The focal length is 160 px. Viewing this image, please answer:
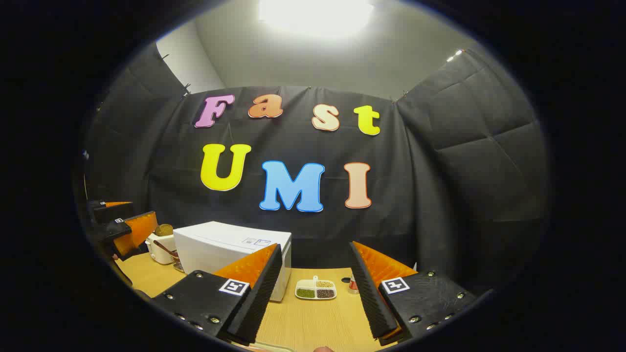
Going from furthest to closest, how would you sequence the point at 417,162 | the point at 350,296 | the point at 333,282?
1. the point at 417,162
2. the point at 333,282
3. the point at 350,296

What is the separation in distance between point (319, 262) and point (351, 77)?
2.626 meters

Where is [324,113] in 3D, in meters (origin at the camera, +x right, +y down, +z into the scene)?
(0.070, -0.492, 0.949)

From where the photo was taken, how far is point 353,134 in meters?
0.934

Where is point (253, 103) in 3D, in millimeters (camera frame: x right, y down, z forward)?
(-428, -615, 939)

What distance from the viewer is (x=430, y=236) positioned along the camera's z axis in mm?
597

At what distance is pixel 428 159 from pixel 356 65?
6.500 feet

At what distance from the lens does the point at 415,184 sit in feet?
2.515

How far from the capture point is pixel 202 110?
890 mm

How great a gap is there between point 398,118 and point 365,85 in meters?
1.689

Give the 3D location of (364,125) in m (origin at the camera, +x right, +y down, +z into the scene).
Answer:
(0.332, -0.398, 0.935)

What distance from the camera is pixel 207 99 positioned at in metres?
0.903

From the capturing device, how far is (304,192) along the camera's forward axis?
0.855m

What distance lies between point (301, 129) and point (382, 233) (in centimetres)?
86.7

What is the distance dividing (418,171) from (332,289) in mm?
799

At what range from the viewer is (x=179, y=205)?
73.7cm

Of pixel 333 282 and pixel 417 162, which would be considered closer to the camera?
pixel 333 282

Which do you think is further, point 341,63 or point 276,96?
point 341,63

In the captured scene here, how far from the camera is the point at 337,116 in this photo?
95.6 centimetres

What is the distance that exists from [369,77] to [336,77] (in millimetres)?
526

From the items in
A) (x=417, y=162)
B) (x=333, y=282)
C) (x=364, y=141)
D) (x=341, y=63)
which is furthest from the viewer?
(x=341, y=63)

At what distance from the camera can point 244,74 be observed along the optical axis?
183.6 cm

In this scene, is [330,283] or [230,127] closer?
[330,283]
